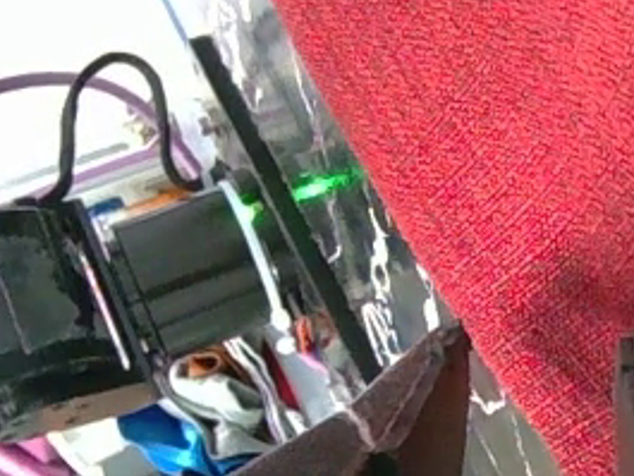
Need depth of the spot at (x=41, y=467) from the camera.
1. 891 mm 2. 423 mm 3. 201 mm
1.

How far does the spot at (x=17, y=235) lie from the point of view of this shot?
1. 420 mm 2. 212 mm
1.

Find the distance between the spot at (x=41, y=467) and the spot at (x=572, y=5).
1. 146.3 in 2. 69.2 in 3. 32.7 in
3.

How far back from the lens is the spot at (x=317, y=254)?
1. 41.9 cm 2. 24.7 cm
1.

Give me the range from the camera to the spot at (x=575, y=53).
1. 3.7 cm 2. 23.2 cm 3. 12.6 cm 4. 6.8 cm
3.

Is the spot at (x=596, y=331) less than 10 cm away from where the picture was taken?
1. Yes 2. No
2.

